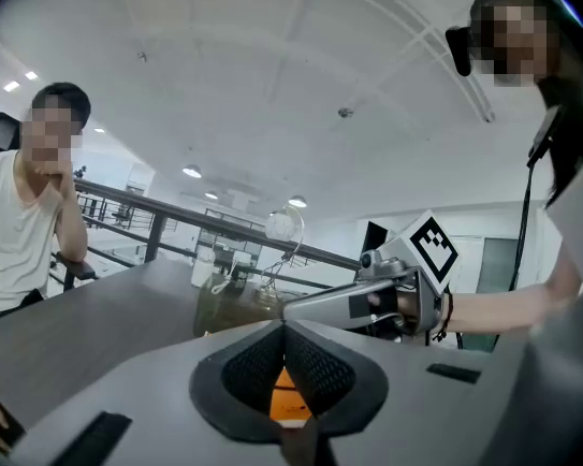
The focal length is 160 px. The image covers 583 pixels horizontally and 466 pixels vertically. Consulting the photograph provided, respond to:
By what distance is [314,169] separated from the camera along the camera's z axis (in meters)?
4.189

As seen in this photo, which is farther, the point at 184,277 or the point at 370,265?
the point at 184,277

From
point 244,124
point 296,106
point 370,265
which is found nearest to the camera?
point 370,265

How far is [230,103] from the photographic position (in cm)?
268.5

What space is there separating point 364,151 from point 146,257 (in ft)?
13.379

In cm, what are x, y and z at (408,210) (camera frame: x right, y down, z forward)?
(240.5, -47.5, 294.3)

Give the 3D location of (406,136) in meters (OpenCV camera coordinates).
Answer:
(2.255, -1.909, 2.584)

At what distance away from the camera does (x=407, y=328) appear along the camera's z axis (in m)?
0.121

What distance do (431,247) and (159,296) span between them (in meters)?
0.542

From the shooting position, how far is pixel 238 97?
8.338 feet

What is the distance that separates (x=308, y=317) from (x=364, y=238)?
14.652 ft

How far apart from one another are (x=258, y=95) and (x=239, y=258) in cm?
331.4

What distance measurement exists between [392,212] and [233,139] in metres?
4.103

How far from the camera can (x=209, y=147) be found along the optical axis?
3.927 m

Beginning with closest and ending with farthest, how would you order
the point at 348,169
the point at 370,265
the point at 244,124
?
the point at 370,265 < the point at 244,124 < the point at 348,169

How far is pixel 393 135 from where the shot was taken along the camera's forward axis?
2688 mm

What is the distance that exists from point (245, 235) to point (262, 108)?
3.170 metres

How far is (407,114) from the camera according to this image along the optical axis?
7.035 ft

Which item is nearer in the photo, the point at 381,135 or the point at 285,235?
the point at 285,235

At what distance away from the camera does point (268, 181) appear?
5.032m

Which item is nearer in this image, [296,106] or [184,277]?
[184,277]

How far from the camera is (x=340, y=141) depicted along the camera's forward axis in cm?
321.8

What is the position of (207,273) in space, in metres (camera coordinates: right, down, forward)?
(-0.293, 0.140, 0.516)
